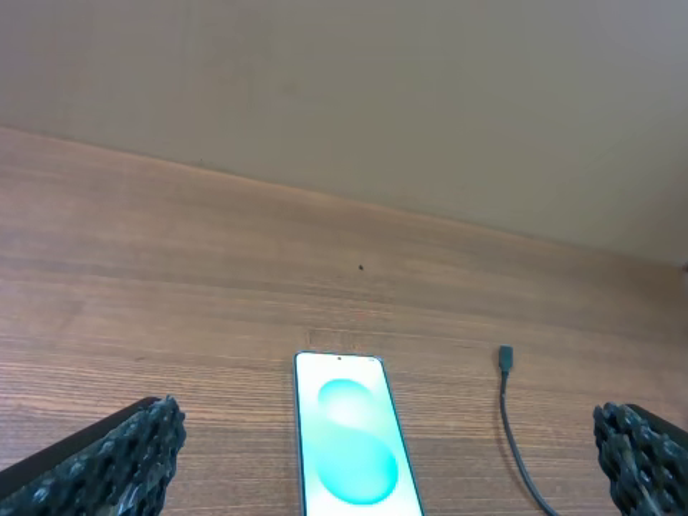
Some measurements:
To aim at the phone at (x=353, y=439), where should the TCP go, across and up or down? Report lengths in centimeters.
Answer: left: 2.7 cm and down: 16.2 cm
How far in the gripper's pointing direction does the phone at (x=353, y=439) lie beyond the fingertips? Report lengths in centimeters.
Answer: approx. 14.5 cm
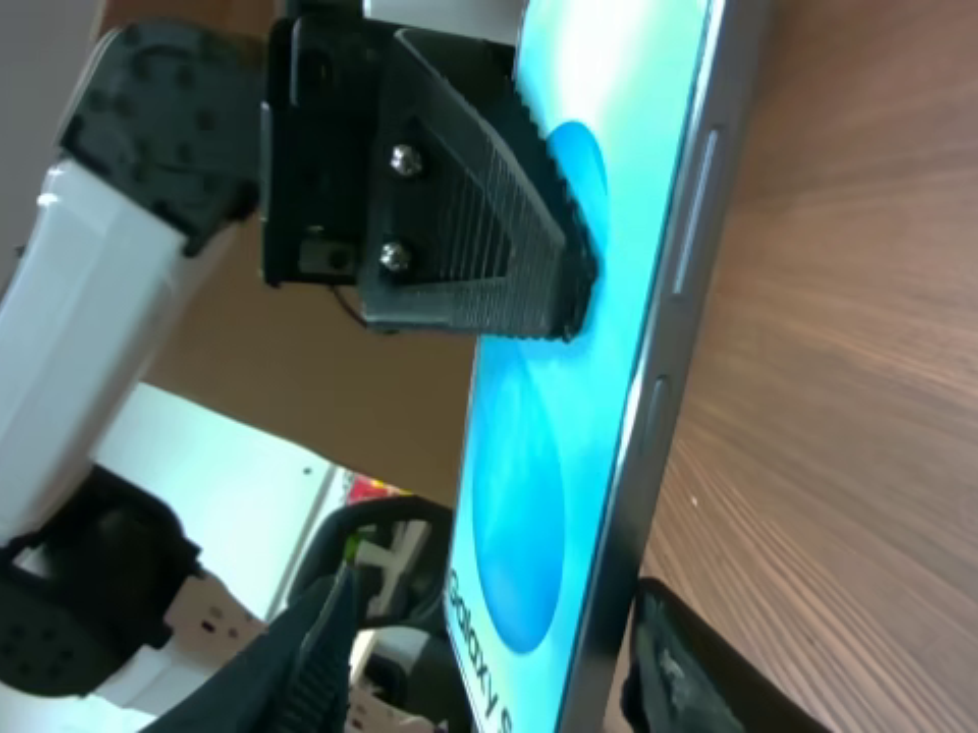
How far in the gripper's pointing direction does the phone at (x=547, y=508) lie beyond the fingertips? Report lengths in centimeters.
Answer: approx. 2.4 cm
